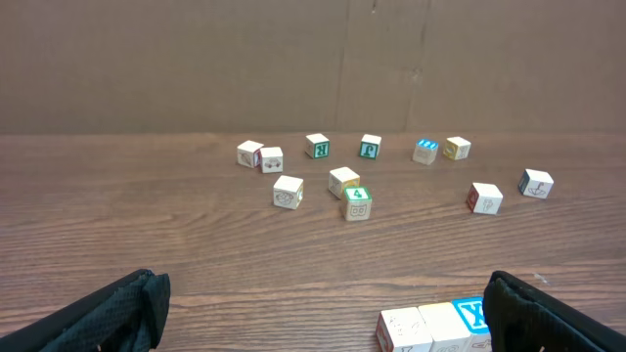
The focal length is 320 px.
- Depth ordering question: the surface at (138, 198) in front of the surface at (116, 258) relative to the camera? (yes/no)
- No
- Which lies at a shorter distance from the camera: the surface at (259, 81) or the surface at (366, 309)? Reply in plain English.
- Should be the surface at (366, 309).
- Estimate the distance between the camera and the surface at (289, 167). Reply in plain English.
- Looks like 19.7 inches.
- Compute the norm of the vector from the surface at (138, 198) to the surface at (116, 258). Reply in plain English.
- Around 4.3 inches, point to point.
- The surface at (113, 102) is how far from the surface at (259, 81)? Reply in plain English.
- 10.5 inches
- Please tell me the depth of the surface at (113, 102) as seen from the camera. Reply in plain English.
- The surface at (113, 102) sits about 22.6 inches away.
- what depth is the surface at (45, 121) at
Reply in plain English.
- Somewhere near 22.8 inches.
